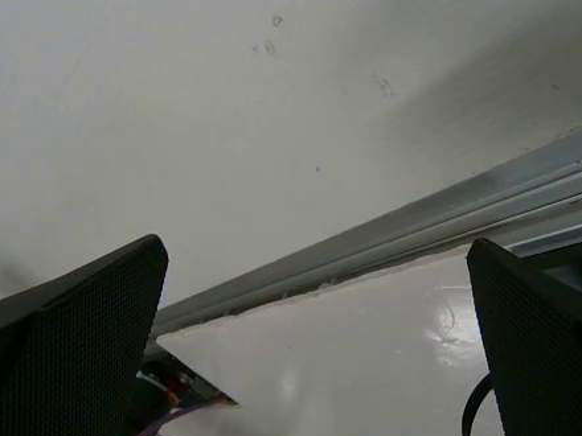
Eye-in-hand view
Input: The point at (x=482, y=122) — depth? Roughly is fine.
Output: Roughly 20cm from the viewpoint.
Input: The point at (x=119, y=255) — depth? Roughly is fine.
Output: Roughly 13cm from the viewpoint.
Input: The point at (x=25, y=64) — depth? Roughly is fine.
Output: Roughly 31cm from the viewpoint.
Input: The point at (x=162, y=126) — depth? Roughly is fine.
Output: Roughly 30cm from the viewpoint.
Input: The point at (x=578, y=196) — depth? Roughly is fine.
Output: Roughly 21cm from the viewpoint.
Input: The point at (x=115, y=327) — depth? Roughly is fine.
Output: Roughly 12cm from the viewpoint.
